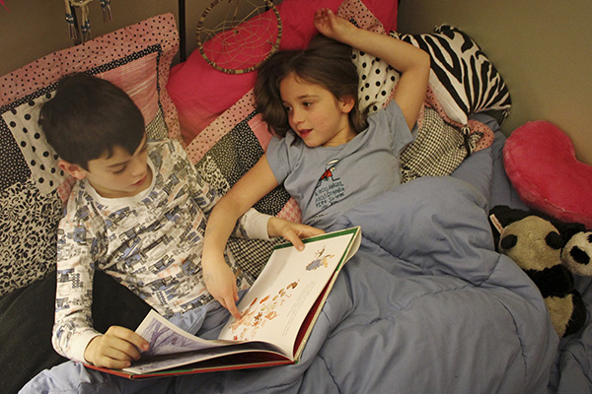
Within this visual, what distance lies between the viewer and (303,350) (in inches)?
29.0

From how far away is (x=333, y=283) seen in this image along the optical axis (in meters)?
0.80

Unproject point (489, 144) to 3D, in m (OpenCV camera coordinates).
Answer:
(0.56, -0.15, 1.36)

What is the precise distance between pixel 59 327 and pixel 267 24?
2.63ft

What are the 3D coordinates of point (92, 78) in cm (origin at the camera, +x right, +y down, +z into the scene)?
(-29, -17, 66)

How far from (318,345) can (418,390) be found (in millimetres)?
182

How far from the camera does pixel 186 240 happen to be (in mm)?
863

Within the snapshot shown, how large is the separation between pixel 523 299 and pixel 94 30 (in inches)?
37.2

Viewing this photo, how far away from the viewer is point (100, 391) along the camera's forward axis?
690mm

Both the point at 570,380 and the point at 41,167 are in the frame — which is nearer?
the point at 41,167

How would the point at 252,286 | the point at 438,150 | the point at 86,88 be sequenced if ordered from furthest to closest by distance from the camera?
1. the point at 438,150
2. the point at 252,286
3. the point at 86,88

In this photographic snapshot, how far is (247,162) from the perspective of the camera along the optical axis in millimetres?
1122

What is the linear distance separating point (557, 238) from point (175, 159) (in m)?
0.84

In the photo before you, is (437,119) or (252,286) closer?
(252,286)

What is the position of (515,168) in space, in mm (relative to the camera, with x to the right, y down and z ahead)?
(581, -74, 1241)

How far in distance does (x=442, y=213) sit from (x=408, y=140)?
0.93 ft

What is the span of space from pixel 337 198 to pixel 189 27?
0.53 meters

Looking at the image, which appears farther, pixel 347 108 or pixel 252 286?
pixel 347 108

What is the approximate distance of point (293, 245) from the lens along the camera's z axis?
92cm

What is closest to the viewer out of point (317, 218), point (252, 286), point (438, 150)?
point (252, 286)

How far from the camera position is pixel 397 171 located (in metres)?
1.16

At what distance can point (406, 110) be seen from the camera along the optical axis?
1.21 metres

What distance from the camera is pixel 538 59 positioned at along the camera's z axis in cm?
129
